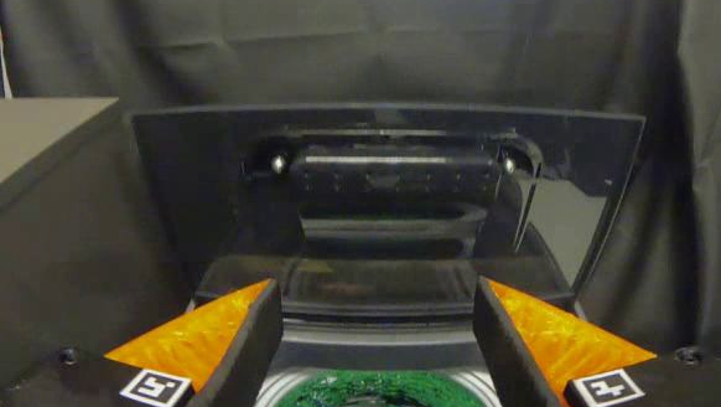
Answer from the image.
Pick the nearer of the spot at pixel (115,133) and the small square black-and-white marker tag at (154,389).
Answer: small square black-and-white marker tag at (154,389)
Quick one: the spot at pixel (409,268) or the spot at pixel (112,26), which is farther out from the camera?
Answer: spot at pixel (112,26)
Checking: how far is the spot at pixel (533,4) from the small square black-and-white marker tag at (154,389) (inches)? Just the number.
Answer: 32.5
Check whether the distance from the camera to the spot at pixel (546,0) is below 60 inches. Yes or no?
Answer: Yes
What's the z-distance of the spot at pixel (413,147) from the camera (inches)? Just the number.
Answer: 9.8
What's the camera's distance to the spot at pixel (482,41) (inches)? Just the number.
Answer: 26.9
Find the real distance, not the image one, between the spot at pixel (409,268) and the spot at pixel (112,26). (in inches) Just the number.
Answer: 32.1
What's the range from the camera to the spot at pixel (533,4) (inches)? Just the number.
Answer: 25.0
